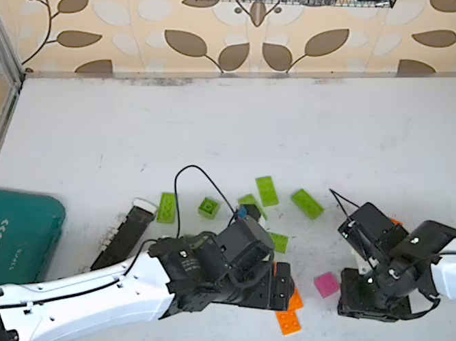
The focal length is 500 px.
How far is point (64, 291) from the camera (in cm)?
49.0
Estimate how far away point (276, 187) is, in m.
1.03
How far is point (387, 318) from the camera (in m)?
0.75
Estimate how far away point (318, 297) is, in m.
0.89
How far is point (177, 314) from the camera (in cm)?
59.0
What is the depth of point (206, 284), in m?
0.57
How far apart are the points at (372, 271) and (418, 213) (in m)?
0.32
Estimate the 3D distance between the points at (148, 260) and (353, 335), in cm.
46.0
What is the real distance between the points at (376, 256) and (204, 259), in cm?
23.1
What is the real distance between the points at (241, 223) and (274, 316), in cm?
32.8
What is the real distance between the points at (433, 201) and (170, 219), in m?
0.53
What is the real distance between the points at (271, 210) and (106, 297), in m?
0.54
